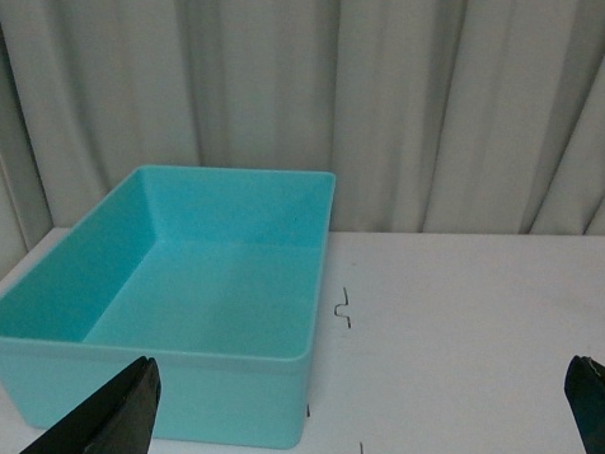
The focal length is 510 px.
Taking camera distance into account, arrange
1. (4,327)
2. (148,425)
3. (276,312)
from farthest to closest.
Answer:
(276,312)
(4,327)
(148,425)

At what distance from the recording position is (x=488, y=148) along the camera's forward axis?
0.587 m

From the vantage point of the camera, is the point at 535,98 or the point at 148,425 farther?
the point at 535,98

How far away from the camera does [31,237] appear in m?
0.620

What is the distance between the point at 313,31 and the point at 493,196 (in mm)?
287

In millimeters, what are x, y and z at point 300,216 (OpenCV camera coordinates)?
(-2, -11, 598)

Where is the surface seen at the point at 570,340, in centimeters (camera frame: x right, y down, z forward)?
(26.5, 11.2, 48.9)

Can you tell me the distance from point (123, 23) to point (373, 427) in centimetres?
46.6

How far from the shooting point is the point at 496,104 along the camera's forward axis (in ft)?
1.846

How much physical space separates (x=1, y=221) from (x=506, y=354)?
56.1 cm

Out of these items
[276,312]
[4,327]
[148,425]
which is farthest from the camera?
[276,312]

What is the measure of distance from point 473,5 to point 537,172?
0.215 m

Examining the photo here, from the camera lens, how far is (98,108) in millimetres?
590

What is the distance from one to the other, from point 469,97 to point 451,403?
32.7 centimetres

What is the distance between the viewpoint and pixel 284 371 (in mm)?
327

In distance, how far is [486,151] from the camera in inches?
23.20

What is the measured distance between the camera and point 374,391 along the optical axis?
0.425m

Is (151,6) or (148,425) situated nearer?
(148,425)

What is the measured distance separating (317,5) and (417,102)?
14.7 centimetres

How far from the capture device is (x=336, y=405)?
16.23 inches

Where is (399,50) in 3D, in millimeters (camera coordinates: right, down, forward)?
(102, -184, 537)

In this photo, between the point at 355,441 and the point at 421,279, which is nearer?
the point at 355,441

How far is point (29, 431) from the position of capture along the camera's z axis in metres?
0.390
